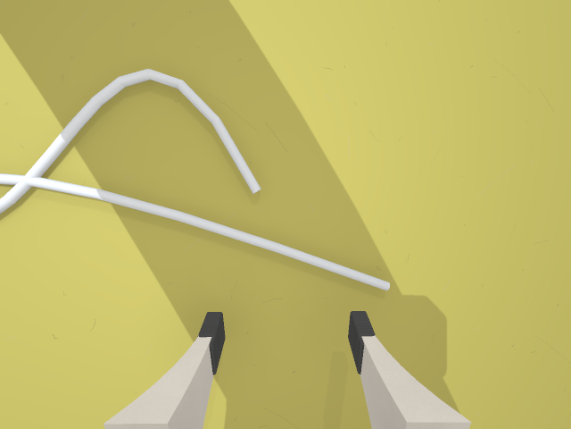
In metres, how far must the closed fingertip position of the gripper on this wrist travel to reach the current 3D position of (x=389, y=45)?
0.171

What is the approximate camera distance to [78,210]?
0.143 m

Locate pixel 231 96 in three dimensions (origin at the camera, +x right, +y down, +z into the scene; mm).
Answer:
(-30, -65, 153)

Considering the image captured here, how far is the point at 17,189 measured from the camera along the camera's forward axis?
0.135 meters

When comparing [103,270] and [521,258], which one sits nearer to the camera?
[103,270]

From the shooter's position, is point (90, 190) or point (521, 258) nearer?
point (90, 190)

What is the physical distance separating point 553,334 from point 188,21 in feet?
0.965

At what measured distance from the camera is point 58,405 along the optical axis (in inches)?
5.63

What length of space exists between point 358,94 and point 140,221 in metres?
0.142

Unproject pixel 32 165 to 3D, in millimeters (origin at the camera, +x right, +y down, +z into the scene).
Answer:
(-128, -25, 140)

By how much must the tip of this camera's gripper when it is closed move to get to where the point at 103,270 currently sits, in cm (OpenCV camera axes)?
(-9.6, -2.8, 0.0)

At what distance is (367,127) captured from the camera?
6.44 inches

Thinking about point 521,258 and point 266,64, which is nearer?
point 266,64

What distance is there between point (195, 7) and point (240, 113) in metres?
0.061

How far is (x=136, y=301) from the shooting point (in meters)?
0.147

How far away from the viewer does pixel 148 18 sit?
0.482ft

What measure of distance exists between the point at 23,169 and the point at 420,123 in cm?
21.8

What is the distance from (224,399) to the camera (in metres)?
0.154

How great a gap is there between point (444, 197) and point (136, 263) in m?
0.182

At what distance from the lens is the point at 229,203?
15.3 cm

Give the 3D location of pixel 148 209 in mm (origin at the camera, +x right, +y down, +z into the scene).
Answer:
(-71, -3, 143)

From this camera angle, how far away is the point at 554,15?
18.0 centimetres

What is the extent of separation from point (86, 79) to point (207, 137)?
0.067 meters

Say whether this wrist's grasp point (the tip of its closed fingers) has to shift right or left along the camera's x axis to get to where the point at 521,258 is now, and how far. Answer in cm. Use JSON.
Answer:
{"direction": "right", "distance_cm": 15.1}
